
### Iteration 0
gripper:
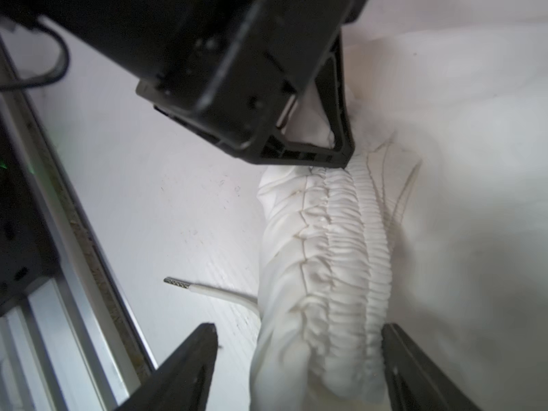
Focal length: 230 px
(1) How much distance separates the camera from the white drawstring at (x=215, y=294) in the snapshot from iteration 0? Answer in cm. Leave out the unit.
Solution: 16.0

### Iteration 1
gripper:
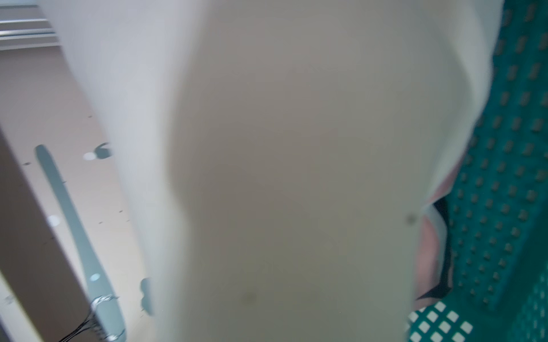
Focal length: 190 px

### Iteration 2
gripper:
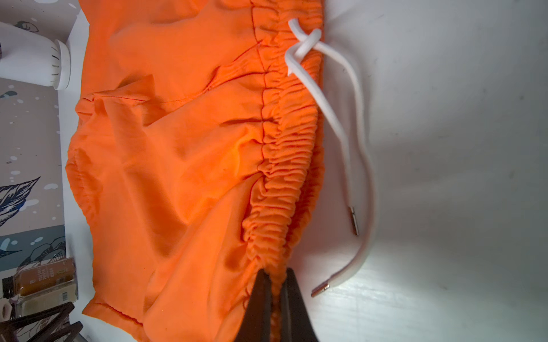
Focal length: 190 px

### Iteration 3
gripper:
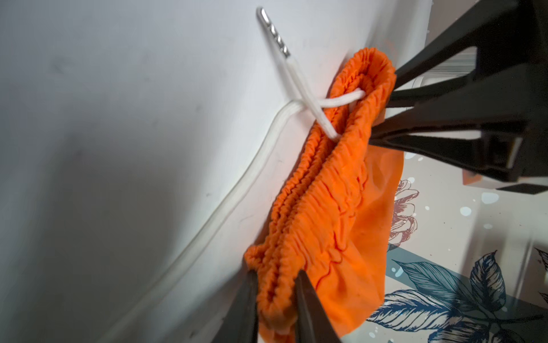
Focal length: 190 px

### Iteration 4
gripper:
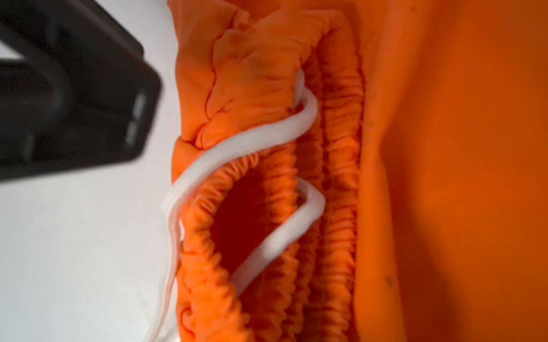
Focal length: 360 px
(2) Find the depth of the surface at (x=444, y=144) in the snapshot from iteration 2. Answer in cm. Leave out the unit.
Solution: 9.8
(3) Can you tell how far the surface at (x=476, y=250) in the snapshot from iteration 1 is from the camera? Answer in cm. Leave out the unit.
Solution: 16.8
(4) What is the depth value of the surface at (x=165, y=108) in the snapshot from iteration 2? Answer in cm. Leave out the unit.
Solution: 20.8
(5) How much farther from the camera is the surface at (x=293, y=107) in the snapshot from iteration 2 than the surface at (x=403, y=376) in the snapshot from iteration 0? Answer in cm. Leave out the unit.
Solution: 4.6
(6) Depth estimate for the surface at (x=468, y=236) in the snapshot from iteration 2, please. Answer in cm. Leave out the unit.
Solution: 9.3
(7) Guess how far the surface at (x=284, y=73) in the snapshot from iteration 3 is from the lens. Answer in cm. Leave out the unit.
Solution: 8.0
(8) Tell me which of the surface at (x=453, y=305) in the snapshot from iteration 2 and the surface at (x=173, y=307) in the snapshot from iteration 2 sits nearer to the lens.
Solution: surface at (x=453, y=305) in the snapshot from iteration 2
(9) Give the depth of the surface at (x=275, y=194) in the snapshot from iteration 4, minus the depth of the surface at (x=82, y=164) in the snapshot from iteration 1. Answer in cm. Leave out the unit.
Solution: -10.7
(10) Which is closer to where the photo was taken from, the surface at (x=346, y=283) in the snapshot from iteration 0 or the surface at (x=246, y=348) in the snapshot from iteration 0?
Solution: surface at (x=346, y=283) in the snapshot from iteration 0
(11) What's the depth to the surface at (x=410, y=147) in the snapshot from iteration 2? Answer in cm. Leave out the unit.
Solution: 10.5
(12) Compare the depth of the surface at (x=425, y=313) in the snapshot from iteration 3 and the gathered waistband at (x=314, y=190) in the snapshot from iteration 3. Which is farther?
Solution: surface at (x=425, y=313) in the snapshot from iteration 3
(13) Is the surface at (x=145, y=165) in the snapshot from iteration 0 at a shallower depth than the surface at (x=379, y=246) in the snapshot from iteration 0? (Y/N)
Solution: N
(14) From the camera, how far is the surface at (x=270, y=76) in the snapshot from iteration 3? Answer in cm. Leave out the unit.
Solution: 7.2
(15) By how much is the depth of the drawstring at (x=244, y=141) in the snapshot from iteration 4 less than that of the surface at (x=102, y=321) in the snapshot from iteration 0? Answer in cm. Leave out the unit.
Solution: 7.1
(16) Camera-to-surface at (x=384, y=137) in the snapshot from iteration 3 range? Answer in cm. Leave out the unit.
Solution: 12.6
